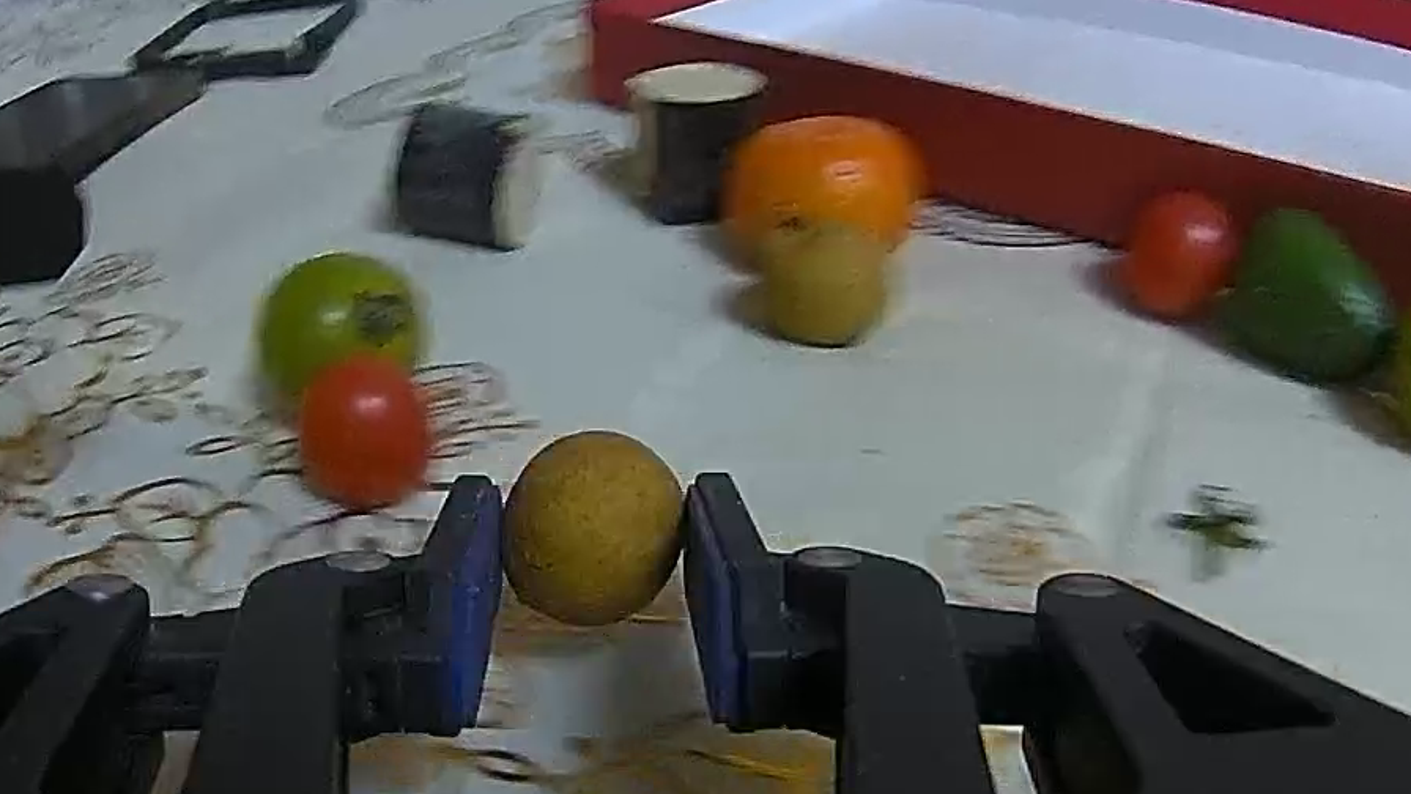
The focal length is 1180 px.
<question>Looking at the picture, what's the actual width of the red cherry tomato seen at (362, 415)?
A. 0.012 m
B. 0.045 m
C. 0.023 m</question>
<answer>C</answer>
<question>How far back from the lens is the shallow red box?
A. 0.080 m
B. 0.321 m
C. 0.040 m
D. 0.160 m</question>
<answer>B</answer>
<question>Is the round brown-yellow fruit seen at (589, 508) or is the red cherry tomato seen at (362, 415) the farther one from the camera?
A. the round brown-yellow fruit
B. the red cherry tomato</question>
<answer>B</answer>
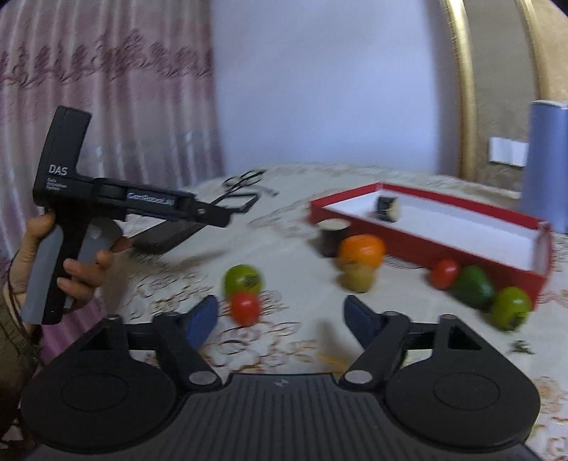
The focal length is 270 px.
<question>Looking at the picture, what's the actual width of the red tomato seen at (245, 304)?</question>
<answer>0.022 m.</answer>
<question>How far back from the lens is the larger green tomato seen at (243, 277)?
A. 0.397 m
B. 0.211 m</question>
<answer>B</answer>
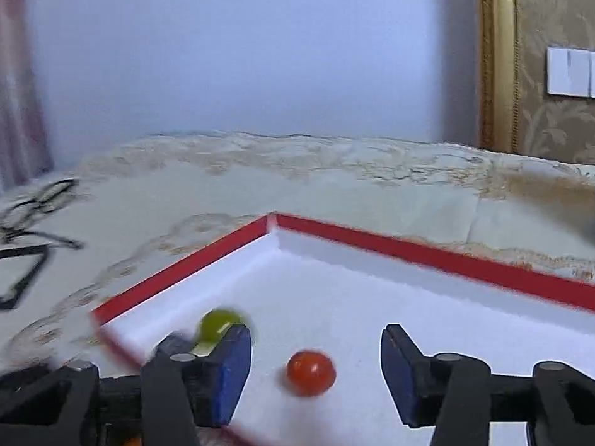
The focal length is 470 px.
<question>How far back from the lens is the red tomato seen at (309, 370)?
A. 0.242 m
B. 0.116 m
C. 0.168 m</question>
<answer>A</answer>
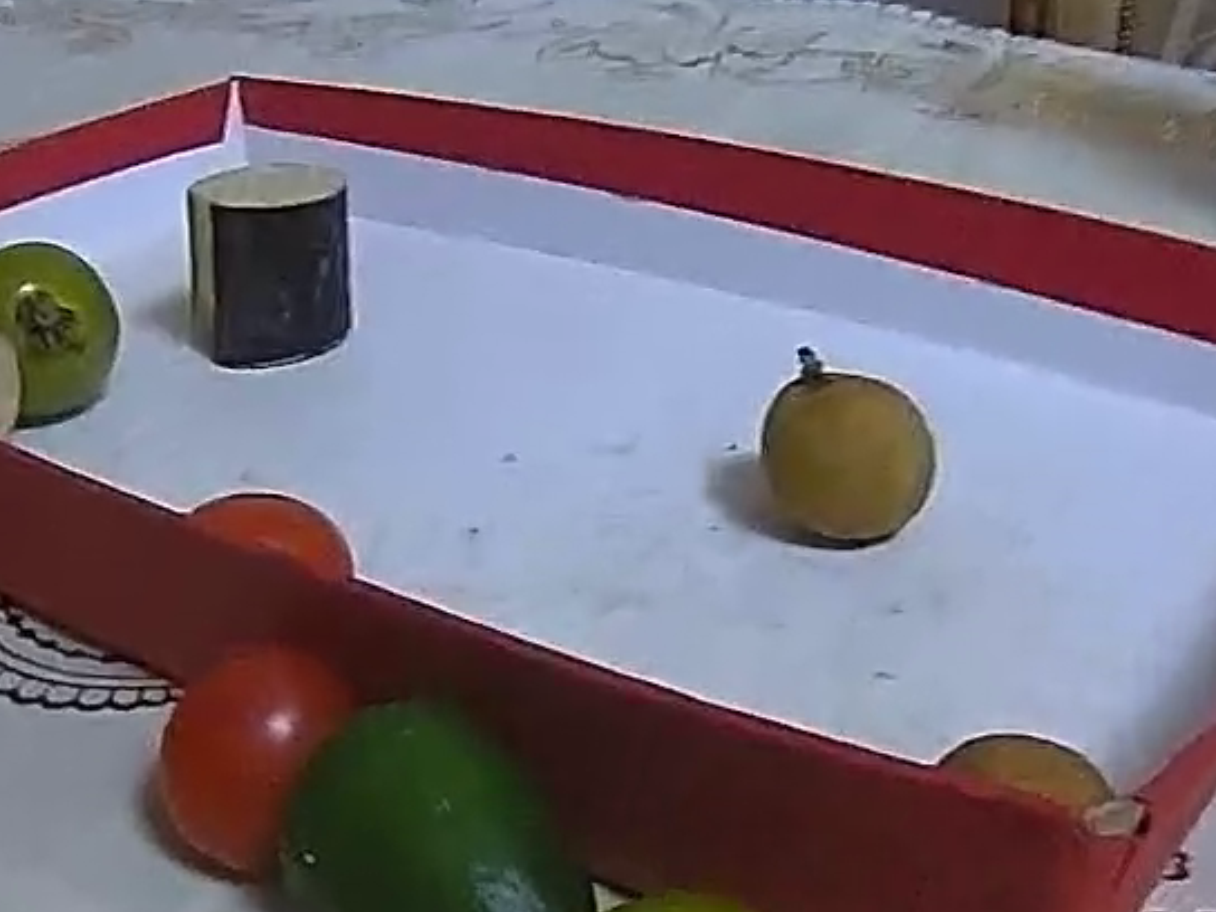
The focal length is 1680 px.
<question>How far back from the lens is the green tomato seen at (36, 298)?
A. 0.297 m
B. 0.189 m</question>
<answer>A</answer>
